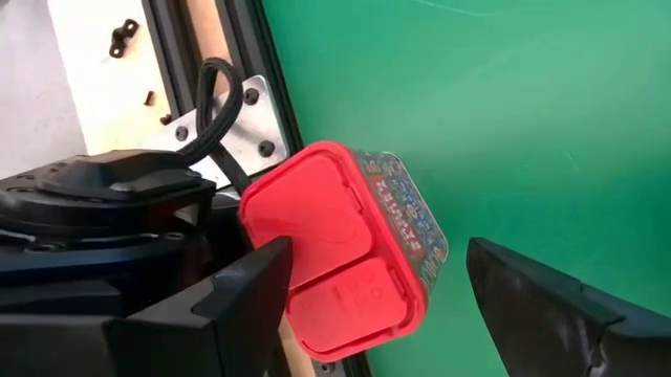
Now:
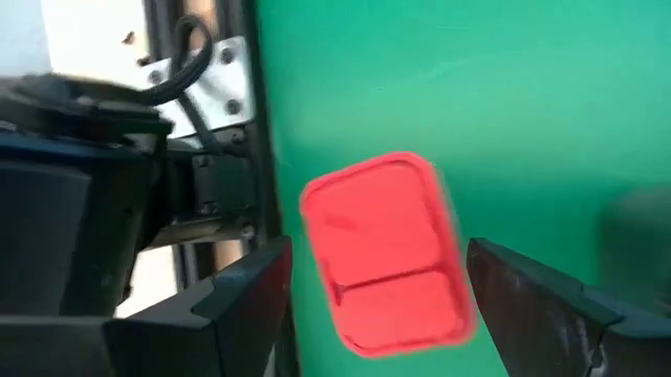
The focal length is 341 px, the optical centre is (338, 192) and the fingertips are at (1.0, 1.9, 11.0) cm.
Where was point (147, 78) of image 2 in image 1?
[173, 136]
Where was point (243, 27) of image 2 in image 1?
[261, 63]
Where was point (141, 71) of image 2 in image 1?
[166, 131]
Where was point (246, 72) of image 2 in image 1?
[274, 109]
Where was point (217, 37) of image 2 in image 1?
[239, 77]
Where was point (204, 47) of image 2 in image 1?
[232, 92]
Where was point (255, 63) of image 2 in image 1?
[282, 98]
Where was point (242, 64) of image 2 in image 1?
[269, 102]
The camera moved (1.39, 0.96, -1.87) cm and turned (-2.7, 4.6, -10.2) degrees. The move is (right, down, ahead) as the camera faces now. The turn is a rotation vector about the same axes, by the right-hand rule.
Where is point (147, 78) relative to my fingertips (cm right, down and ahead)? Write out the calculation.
In image 1: (173, 136)
Lens distortion: small
Corrected for the turn = (173, 136) rotated by (2.7, -4.6, 10.2) degrees = (151, 84)
Shift in y = 84 - 78 = 6 px, too small to triangulate
Depth by eye ≈ 22.1 cm
Right of the camera ≈ -12.5 cm
Down from the camera ≈ -7.5 cm
From the fingertips = (right, down, depth) - fingertips = (-12.5, -7.5, 22.1) - (1.0, 1.9, 11.0) = (-13.5, -9.4, 11.1) cm
Between the fingers? no
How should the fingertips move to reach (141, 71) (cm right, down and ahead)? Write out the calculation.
In image 1: (166, 131)
Lens distortion: small
Corrected for the turn = (166, 131) rotated by (2.7, -4.6, 10.2) degrees = (144, 77)
Shift in y = 77 - 71 = 6 px, too small to triangulate
Depth by eye ≈ 22.5 cm
Right of the camera ≈ -13.2 cm
Down from the camera ≈ -8.1 cm
From the fingertips = (right, down, depth) - fingertips = (-13.2, -8.1, 22.5) - (1.0, 1.9, 11.0) = (-14.2, -10.0, 11.5) cm
Between the fingers? no
